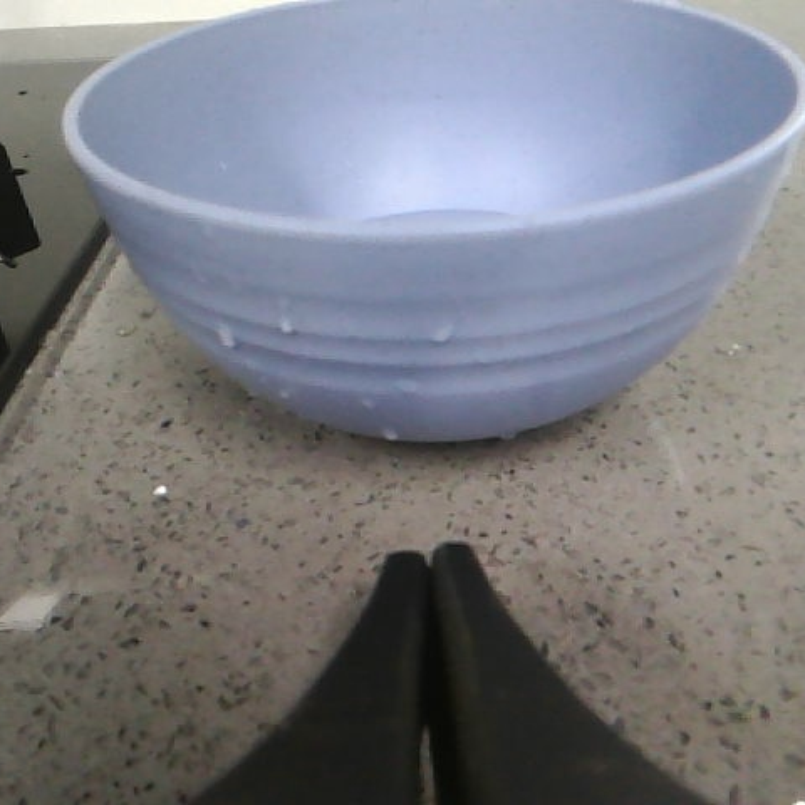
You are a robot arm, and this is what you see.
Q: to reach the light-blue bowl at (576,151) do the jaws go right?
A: Yes
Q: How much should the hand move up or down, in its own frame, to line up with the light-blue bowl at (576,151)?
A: Up 51 millimeters
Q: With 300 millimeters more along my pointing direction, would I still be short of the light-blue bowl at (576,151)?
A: No
